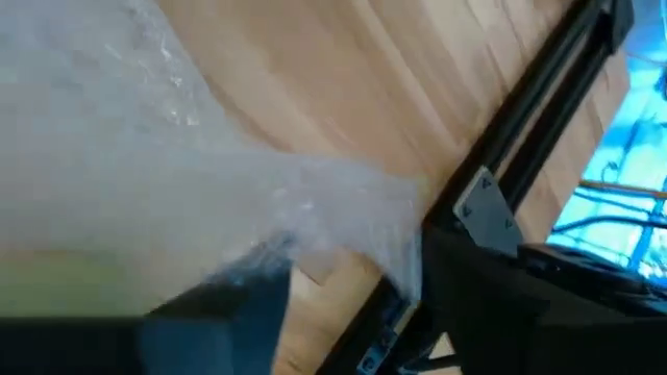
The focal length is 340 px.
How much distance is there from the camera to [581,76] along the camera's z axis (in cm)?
31.3

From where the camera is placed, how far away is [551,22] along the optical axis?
0.320 m

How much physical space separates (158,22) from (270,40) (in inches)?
2.20

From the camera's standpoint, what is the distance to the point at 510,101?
0.298 meters

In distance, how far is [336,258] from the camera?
0.232m

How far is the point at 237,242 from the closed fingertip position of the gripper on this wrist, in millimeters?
109

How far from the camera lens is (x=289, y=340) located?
8.70 inches

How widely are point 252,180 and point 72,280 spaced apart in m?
0.097

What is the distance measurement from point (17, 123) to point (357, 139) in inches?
6.79

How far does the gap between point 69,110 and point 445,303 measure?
170 mm

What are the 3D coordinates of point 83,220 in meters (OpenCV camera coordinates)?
(-0.116, 0.015, 0.156)

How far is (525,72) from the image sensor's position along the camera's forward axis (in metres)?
0.308

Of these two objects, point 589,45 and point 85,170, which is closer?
point 85,170

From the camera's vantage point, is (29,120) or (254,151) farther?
(254,151)

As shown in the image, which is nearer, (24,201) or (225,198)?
(24,201)

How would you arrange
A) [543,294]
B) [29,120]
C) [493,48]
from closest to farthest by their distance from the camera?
[543,294] < [29,120] < [493,48]

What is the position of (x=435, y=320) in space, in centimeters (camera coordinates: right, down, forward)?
(7.9, 10.1, 26.1)

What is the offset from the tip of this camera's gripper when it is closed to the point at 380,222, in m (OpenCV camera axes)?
(0.024, 0.006, 0.137)

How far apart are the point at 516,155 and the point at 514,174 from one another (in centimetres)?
1.8

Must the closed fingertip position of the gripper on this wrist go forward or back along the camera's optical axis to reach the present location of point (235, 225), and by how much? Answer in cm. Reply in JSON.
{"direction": "forward", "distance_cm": 8.4}

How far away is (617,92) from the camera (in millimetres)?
380

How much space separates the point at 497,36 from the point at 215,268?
11.28 inches

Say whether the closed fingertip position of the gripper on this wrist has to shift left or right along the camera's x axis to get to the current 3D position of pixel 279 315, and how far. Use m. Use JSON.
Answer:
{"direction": "left", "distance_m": 0.024}

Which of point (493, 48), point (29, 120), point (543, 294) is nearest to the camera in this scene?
point (543, 294)

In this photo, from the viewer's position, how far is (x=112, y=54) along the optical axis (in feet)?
0.501

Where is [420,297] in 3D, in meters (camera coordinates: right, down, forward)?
(0.067, 0.084, 0.261)

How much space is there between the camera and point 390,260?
0.254m
